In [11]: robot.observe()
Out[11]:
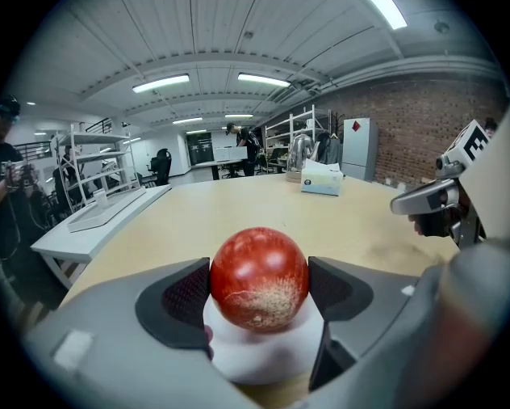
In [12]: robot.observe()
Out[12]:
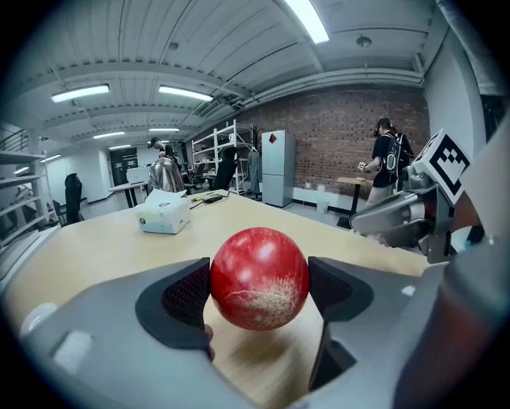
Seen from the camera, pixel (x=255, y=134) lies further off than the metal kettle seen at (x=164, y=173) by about 2.56 m.
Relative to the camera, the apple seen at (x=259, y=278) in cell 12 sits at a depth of 0.06 m.
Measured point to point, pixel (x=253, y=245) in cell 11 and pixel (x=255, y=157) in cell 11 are 2.51 m apart.
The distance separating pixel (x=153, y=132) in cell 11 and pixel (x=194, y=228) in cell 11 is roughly 6.82 m.
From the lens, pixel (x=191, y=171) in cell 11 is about 5.58 m away.
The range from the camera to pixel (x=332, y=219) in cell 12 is 1.94 m.
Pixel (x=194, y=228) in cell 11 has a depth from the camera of 0.24 m.
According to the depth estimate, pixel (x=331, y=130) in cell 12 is 1.82 m from the camera.
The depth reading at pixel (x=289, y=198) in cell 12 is 2.57 m.
